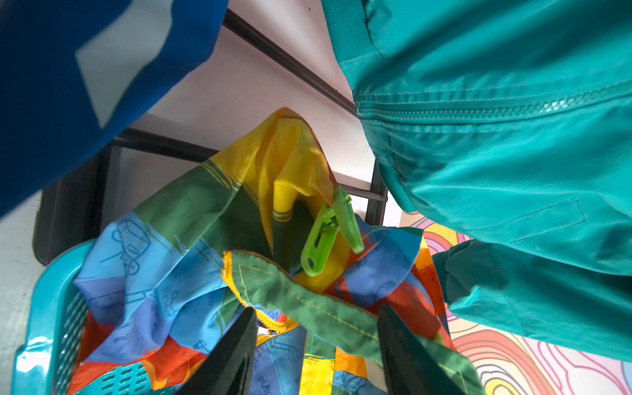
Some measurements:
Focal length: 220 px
How far sideways must you move the gripper to be aligned with the green clothespin, in inches?
0.5 right

What's the approach-axis offset to the green clothespin from the fingertips, in inches? Leave out the unit.
1.5

Figure out if the end effector must move up or down in its own image frame to point at the green clothespin.
up

